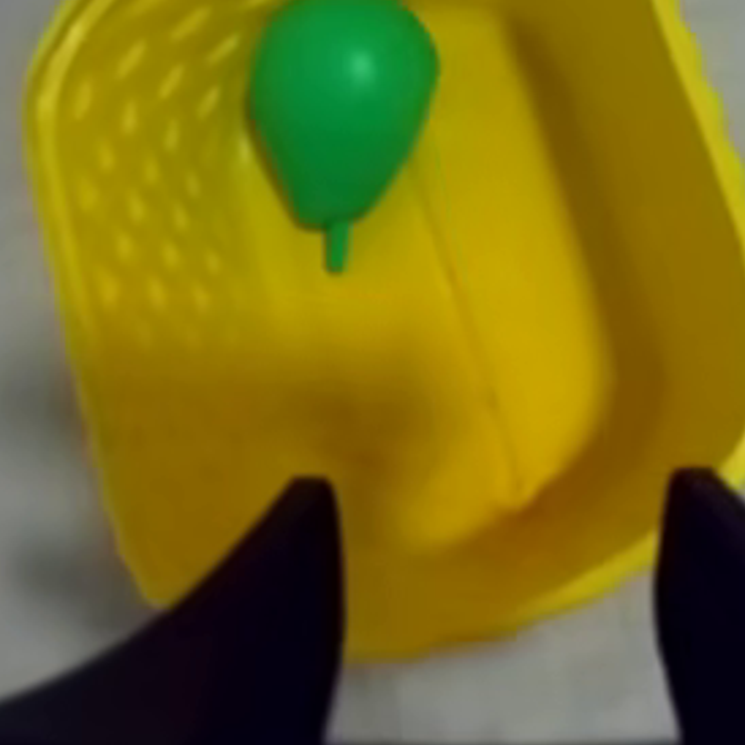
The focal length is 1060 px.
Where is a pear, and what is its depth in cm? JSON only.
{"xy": [341, 93], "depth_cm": 35.3}
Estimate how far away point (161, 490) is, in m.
0.291
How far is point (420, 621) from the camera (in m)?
0.282
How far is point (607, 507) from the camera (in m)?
0.320
